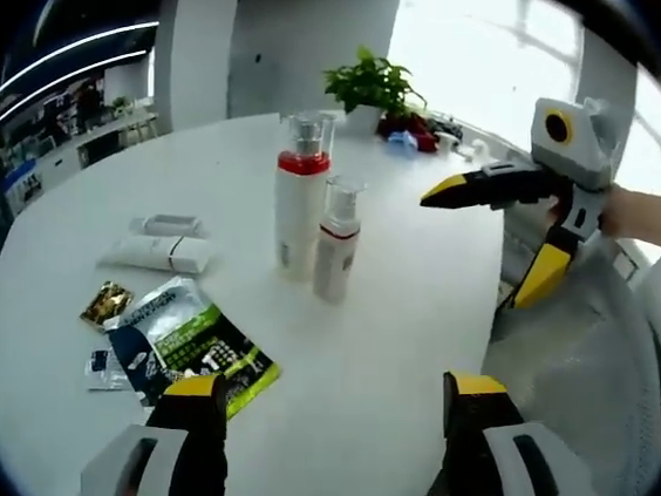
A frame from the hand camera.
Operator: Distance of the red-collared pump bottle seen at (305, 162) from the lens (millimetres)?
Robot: 184
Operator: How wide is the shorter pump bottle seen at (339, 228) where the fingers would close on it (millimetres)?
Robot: 32
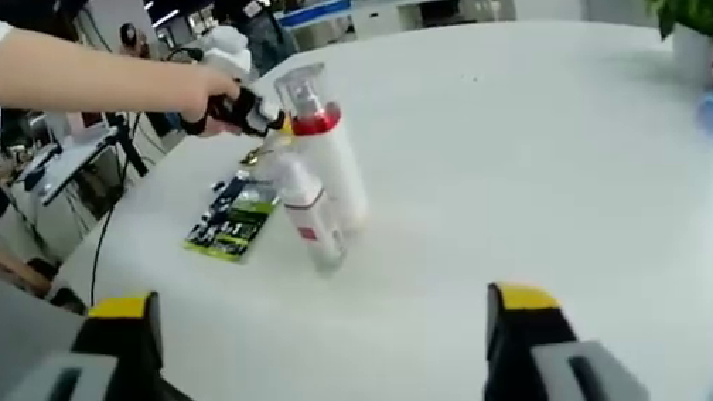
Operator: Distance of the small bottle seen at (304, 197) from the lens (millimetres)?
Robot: 221
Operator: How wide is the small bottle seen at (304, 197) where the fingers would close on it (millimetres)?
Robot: 35
